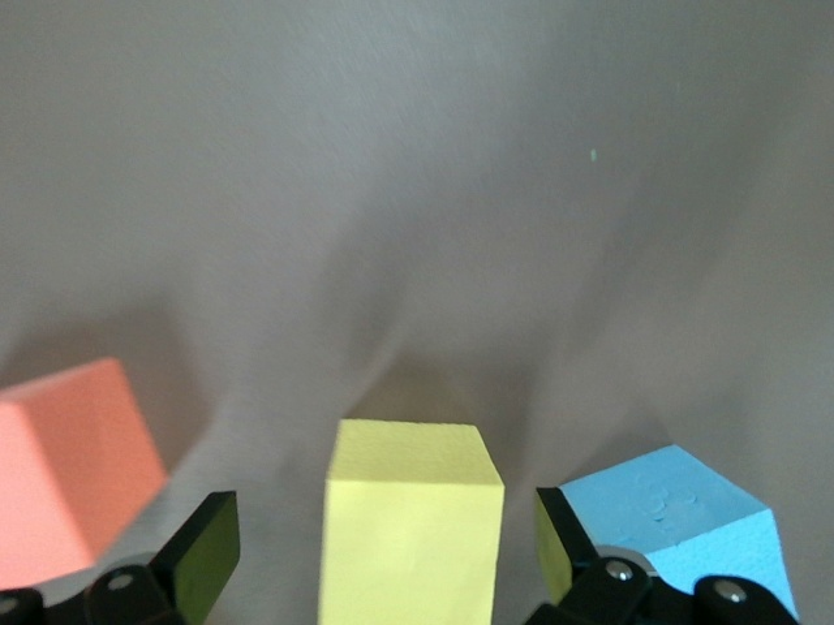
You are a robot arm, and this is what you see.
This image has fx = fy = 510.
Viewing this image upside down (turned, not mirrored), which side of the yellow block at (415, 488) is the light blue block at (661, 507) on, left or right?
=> Left.
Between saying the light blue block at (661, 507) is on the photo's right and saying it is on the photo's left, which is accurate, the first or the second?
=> The first.
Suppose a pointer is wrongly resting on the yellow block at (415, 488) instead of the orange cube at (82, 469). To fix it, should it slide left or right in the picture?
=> Left.
